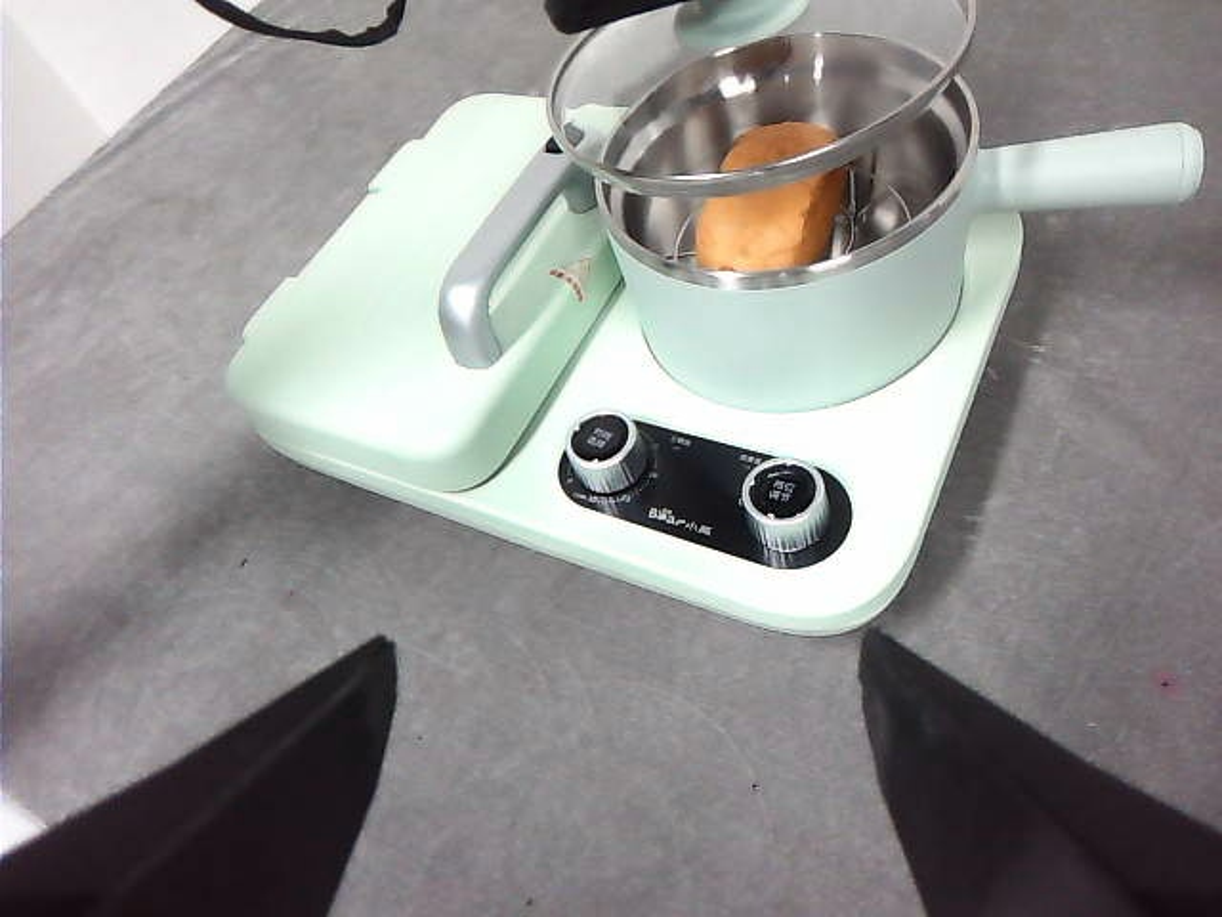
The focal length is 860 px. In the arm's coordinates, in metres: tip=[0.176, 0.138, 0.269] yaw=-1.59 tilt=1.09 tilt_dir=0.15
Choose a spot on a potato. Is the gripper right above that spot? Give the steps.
Potato: at (774, 197)
Where the gripper would land: below the image
Error right in the image ~ 0.028 m
Error up in the image ~ 0.252 m
Image right, in the arm's axes = (cos(yaw), sin(yaw)) = (cos(-1.59), sin(-1.59)) = (-0.019, -1.000)
Image up, in the arm's axes = (-sin(yaw), cos(yaw)) = (1.000, -0.019)
Move = error right * image right + error up * image up = 0.028 * (-0.019, -1.000) + 0.252 * (1.000, -0.019) = (0.251, -0.033) m
Goal = tip + move = (0.176, 0.138) + (0.251, -0.033) = (0.427, 0.105) m
Length of the move = sqrt(0.251**2 + (-0.033)**2) = 0.253 m
Lined up (within 0.02 m)? 0.253 >= 0.02, so no
